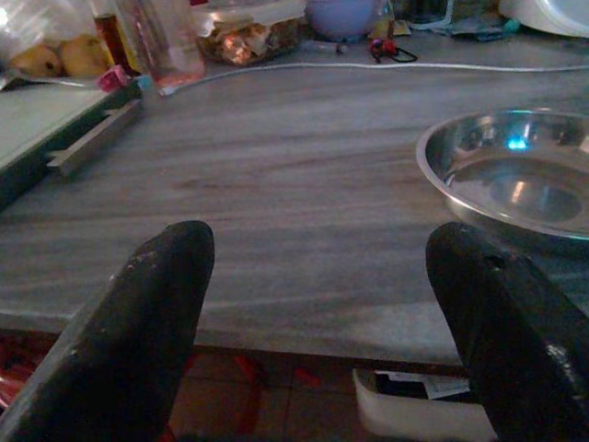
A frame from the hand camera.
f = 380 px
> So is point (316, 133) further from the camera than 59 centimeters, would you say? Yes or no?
No
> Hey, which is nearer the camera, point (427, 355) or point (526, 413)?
point (526, 413)
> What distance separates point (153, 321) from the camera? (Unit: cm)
6.4
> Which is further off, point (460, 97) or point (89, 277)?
point (460, 97)
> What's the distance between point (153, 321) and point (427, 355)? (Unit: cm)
13.0
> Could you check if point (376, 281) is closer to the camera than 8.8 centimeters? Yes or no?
No
